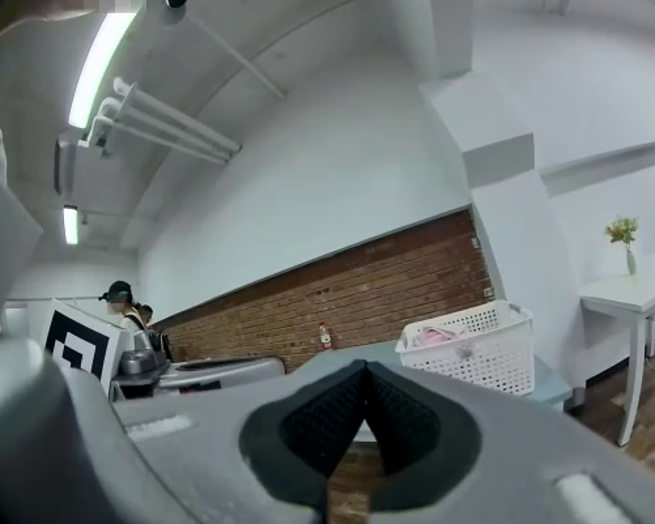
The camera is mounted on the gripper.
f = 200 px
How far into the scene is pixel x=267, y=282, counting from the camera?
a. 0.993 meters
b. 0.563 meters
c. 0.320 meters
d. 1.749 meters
d. 1.749 meters
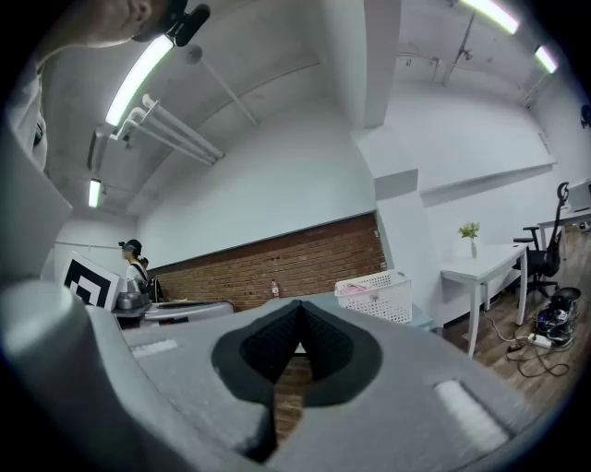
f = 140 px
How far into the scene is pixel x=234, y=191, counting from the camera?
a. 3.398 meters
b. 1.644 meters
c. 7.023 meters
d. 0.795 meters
b. 1.644 meters
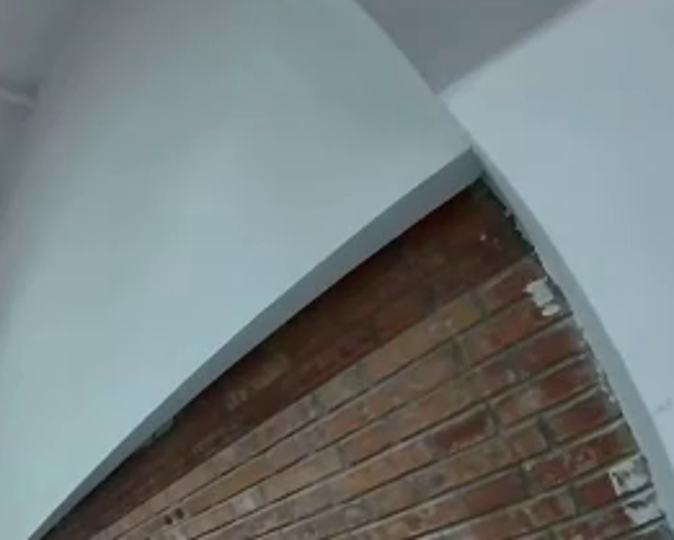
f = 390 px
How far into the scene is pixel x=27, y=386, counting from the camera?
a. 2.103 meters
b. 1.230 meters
b. 1.230 meters
